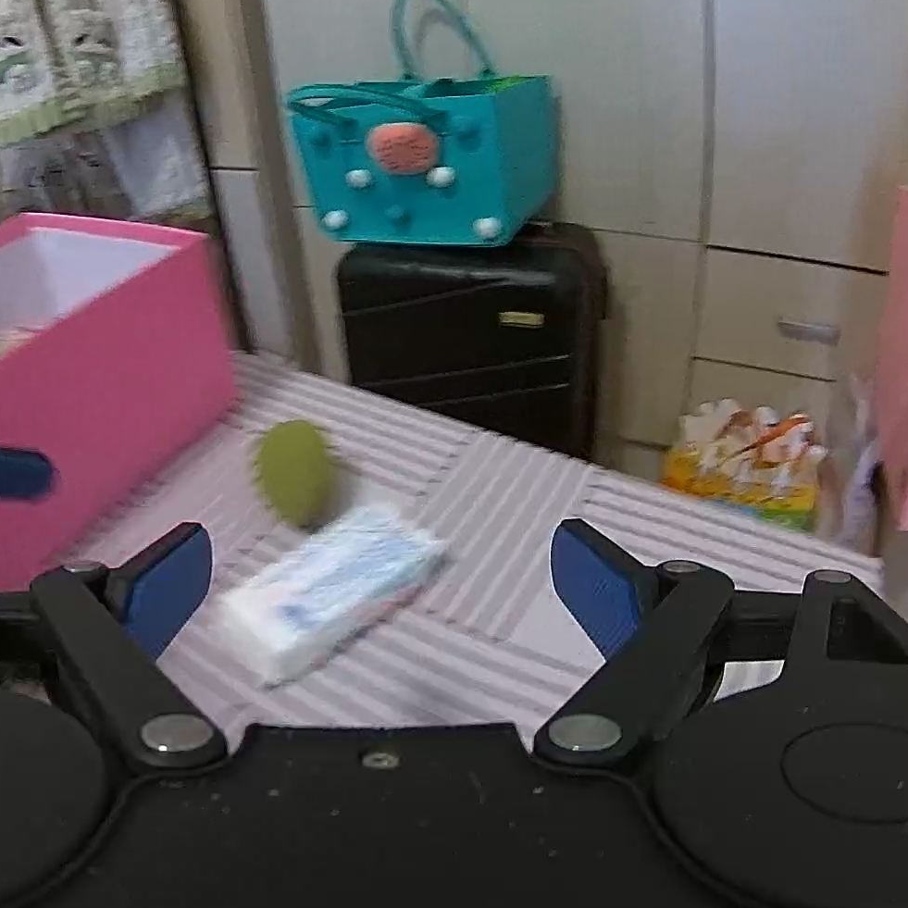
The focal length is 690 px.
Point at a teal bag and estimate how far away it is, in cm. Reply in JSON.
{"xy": [422, 154], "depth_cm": 81.6}
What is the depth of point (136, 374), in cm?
33.6
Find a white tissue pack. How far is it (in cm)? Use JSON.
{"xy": [329, 593], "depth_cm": 26.2}
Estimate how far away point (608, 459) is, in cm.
118.0
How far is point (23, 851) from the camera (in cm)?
3.7
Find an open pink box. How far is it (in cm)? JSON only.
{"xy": [63, 403], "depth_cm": 29.9}
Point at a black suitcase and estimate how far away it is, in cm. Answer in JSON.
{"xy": [468, 328], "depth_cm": 89.7}
